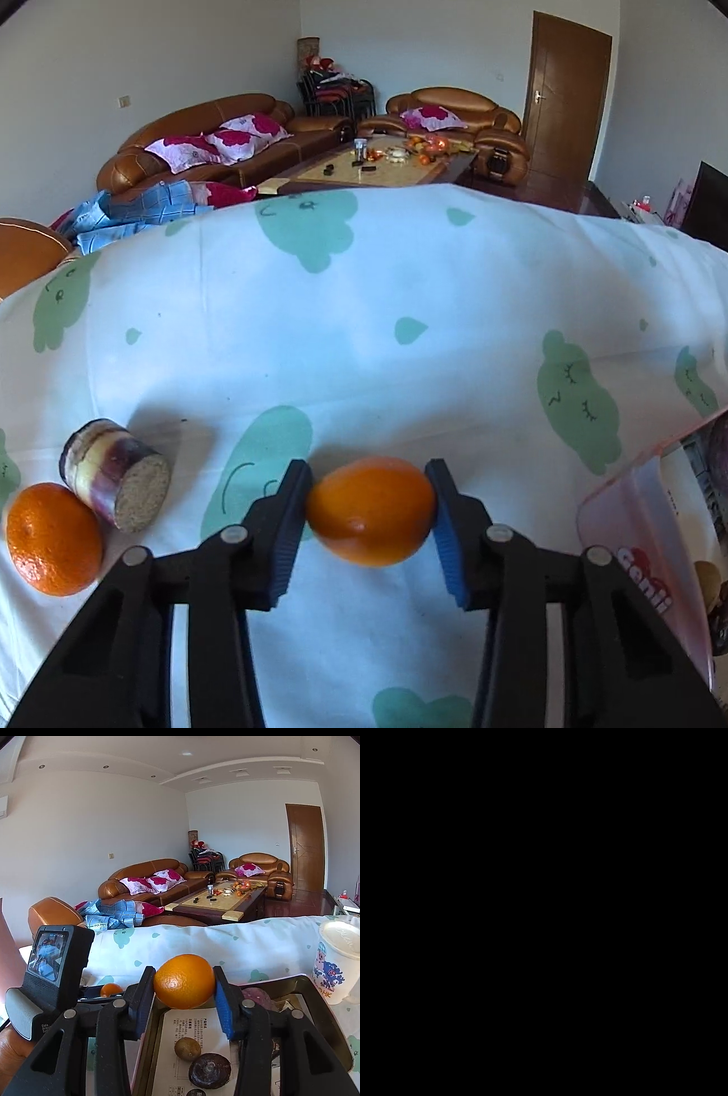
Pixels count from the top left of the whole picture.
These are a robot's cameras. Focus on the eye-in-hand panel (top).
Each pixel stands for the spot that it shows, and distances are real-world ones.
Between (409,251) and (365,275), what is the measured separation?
0.85 inches

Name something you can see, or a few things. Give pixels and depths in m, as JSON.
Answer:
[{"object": "green-patterned tablecloth", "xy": [376, 313], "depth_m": 0.136}, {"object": "tipped layered jar", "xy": [113, 482], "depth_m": 0.087}, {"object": "tray", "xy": [629, 493], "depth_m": 0.107}]

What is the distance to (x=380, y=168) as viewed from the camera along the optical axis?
4.398 ft

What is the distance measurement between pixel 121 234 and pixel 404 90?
3654 millimetres

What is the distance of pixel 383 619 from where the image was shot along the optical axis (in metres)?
0.09

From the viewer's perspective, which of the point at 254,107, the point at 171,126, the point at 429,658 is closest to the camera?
the point at 429,658

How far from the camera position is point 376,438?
0.13 m

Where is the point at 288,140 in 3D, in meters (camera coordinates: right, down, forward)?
(-0.589, -1.754, 2.217)

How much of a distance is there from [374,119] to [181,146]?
1.83m

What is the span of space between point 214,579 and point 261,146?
2.60 metres

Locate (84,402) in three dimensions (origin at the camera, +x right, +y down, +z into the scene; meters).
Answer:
(-0.128, 0.015, 0.118)

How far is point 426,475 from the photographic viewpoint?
0.356 ft

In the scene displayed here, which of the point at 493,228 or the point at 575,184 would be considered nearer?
the point at 493,228

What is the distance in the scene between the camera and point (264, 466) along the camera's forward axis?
4.82 inches

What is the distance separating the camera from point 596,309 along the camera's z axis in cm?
14.7

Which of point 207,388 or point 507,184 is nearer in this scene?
point 207,388

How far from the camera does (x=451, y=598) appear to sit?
0.09 metres

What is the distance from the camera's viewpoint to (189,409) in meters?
0.13
